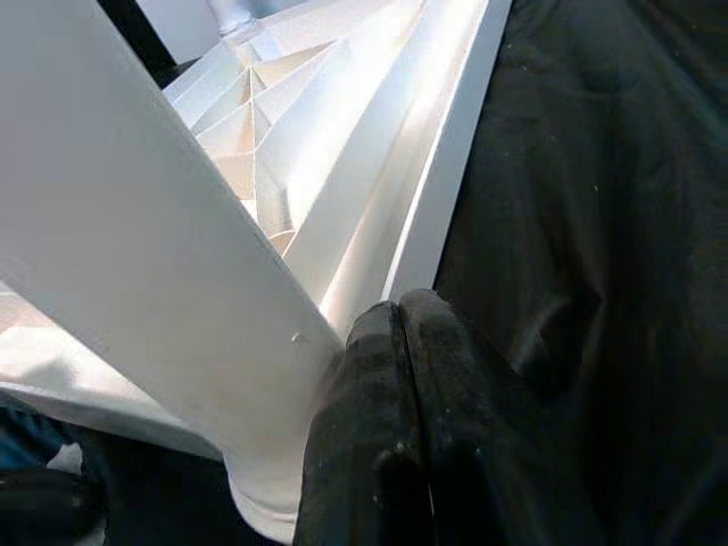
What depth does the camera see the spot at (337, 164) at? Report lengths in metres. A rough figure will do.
0.17 m
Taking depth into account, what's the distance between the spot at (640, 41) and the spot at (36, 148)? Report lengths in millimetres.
296 mm
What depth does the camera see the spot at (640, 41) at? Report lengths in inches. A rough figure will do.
10 in
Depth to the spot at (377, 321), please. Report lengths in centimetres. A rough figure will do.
8 cm
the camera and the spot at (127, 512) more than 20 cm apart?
no
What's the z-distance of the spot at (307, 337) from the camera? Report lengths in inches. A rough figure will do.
4 in
